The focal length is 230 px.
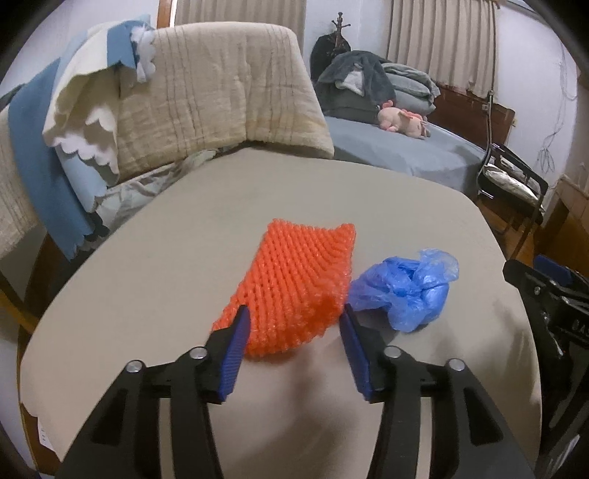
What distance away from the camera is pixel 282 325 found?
136mm

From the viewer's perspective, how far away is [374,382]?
0.065 metres

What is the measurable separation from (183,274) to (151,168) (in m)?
0.280

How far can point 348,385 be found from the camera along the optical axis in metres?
0.134

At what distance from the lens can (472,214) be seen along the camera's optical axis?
328 mm

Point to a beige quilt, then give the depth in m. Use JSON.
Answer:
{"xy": [220, 96], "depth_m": 0.325}

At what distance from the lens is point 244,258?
0.718 feet

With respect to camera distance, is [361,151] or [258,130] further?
[361,151]

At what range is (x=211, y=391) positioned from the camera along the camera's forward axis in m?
0.061

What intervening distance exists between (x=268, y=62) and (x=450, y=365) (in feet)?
1.618

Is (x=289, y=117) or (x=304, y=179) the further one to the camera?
(x=289, y=117)

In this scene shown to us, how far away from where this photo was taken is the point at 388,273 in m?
0.168

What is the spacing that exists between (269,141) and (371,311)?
1.275 ft

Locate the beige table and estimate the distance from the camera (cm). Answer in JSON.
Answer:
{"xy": [165, 258], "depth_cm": 21.3}

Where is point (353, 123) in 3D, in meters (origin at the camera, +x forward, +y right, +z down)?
(1.059, 0.321, -0.697)

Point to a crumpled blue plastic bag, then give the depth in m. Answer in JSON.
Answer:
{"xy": [405, 290], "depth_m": 0.154}

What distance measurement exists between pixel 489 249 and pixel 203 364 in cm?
39.0

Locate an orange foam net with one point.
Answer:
(298, 279)

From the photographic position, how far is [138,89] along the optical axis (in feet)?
0.751

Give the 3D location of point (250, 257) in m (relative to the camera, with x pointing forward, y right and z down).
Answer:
(0.221, -0.044, 0.006)

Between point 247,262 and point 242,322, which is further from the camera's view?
point 247,262
